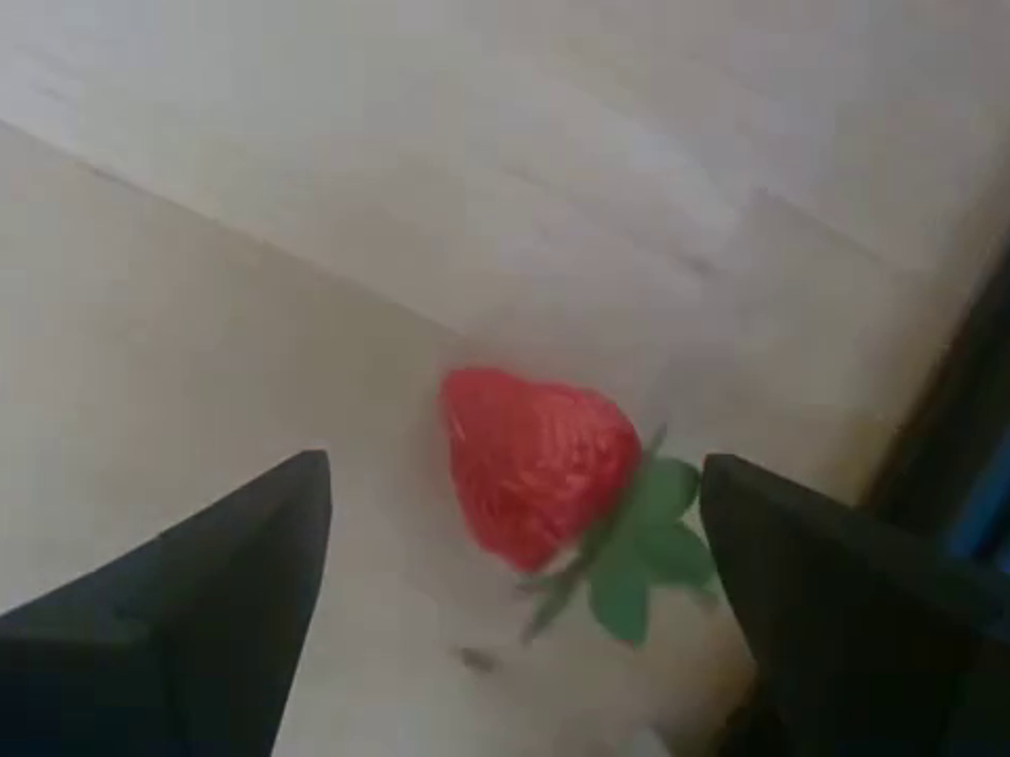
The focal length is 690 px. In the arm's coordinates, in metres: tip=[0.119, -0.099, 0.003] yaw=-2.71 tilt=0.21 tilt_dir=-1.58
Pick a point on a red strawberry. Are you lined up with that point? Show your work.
Red strawberry: at (533, 463)
Spot straight below the gripper: (529, 492)
Offset right in the image ≈ -0.002 m
Offset up in the image ≈ 0.008 m
Image right, in the arm's axes = (cos(yaw), sin(yaw)) = (cos(-2.71), sin(-2.71)) = (-0.908, -0.418)
Image up, in the arm's axes = (-sin(yaw), cos(yaw)) = (0.418, -0.908)
Move = offset right × image right + offset up × image up = -0.002 × (-0.908, -0.418) + 0.008 × (0.418, -0.908) = (0.005, -0.006) m
Goal = tip + move = (0.119, -0.099) + (0.005, -0.006) = (0.124, -0.105) m
Length of the move = √(0.005² + (-0.006)²) = 0.008 m
Lined up (within 0.02 m)? 0.008 < 0.02, so yes
